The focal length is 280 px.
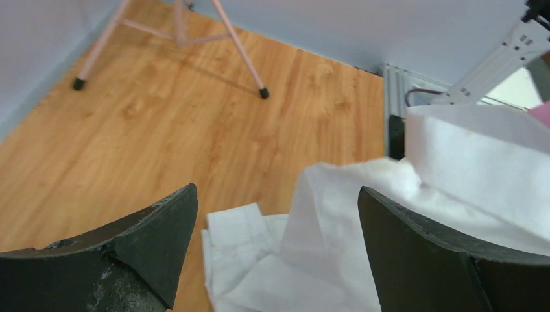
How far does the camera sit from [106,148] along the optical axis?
1.645 feet

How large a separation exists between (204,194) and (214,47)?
15.48 inches

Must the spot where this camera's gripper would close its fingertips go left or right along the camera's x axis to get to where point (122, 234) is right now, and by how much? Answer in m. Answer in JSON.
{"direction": "left", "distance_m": 0.044}

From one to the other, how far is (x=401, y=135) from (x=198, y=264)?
545mm

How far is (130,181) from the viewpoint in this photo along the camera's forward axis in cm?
48.4

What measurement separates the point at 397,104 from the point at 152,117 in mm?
615

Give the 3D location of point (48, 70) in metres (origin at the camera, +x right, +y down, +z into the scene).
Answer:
(-0.456, -0.174, 0.546)

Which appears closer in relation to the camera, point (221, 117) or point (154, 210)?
point (154, 210)

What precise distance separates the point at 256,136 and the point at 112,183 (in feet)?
0.916

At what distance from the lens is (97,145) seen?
49.9cm

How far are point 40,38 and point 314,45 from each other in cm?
64.8

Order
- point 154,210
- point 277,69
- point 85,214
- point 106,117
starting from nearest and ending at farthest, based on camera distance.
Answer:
point 154,210 < point 85,214 < point 106,117 < point 277,69

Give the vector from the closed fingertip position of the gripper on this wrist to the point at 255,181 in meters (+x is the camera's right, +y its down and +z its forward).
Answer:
(-0.047, 0.025, 0.394)

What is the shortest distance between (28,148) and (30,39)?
7.73 inches

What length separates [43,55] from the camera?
0.527 metres

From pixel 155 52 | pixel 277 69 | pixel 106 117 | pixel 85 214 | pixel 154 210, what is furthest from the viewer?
pixel 277 69

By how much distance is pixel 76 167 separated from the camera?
47.2 centimetres

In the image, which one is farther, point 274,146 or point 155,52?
point 155,52

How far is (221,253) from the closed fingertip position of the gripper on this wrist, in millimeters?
352

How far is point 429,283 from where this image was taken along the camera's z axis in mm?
80

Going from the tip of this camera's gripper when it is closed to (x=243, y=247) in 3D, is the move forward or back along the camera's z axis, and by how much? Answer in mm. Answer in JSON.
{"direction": "forward", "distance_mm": 323}

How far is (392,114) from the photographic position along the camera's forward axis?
0.730 m

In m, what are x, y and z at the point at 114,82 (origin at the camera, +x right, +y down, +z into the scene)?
(-0.342, -0.157, 0.574)

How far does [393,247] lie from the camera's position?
104mm

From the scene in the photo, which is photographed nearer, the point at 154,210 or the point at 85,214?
the point at 154,210

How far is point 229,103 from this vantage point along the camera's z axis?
622 mm

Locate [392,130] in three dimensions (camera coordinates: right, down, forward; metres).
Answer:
(0.281, -0.071, 0.698)
